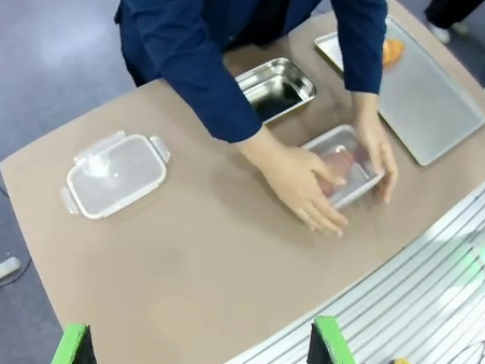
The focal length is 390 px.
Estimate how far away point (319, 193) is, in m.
0.644
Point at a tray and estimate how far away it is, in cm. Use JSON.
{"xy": [274, 87], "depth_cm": 83.7}
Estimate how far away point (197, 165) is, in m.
0.774
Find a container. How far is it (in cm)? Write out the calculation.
Pixel: (122, 168)
Edges: (65, 203), (163, 144)
Span in the image = √((163 - 65)² + (203 - 144)²) = 114 px
True span ≈ 23.1 cm
Depth = focal length × true span / span in the image = 390 × 23.1 / 114 = 79.0 cm
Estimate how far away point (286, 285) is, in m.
0.689
